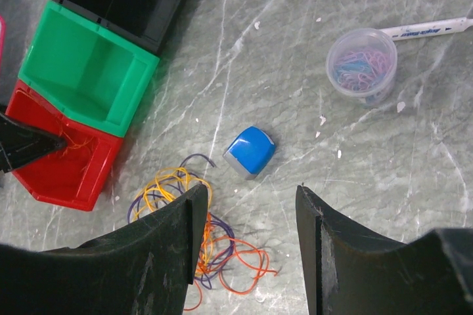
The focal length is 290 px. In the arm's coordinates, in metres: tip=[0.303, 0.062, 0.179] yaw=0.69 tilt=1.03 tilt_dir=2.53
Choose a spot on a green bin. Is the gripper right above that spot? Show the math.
Green bin: at (89, 70)
Going straight down, the gripper lands at: (320, 188)
Error right in the picture ≈ -0.375 m
Error up in the picture ≈ 0.190 m
Picture right, in the arm's axes = (cos(yaw), sin(yaw)) = (cos(0.69), sin(0.69)) = (0.771, 0.637)
Picture up, in the arm's axes = (-sin(yaw), cos(yaw)) = (-0.637, 0.771)
Move = error right × picture right + error up × picture up = -0.375 × (0.771, 0.637) + 0.190 × (-0.637, 0.771) = (-0.410, -0.092) m
Goal = tip + move = (0.303, 0.062) + (-0.410, -0.092) = (-0.107, -0.030) m
Distance to move = √((-0.410)² + (-0.092)²) = 0.420 m
Lined up (within 0.02 m)? 0.420 ≥ 0.02, so no
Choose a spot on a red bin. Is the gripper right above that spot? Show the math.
Red bin: at (62, 178)
Going straight down, the gripper lands at: (320, 188)
Error right in the picture ≈ -0.397 m
Error up in the picture ≈ 0.012 m
Picture right, in the arm's axes = (cos(yaw), sin(yaw)) = (cos(0.69), sin(0.69)) = (0.771, 0.637)
Picture up, in the arm's axes = (-sin(yaw), cos(yaw)) = (-0.637, 0.771)
Move = error right × picture right + error up × picture up = -0.397 × (0.771, 0.637) + 0.012 × (-0.637, 0.771) = (-0.314, -0.244) m
Goal = tip + move = (0.303, 0.062) + (-0.314, -0.244) = (-0.011, -0.182) m
Distance to move = √((-0.314)² + (-0.244)²) = 0.398 m
Lined up (within 0.02 m)? 0.398 ≥ 0.02, so no
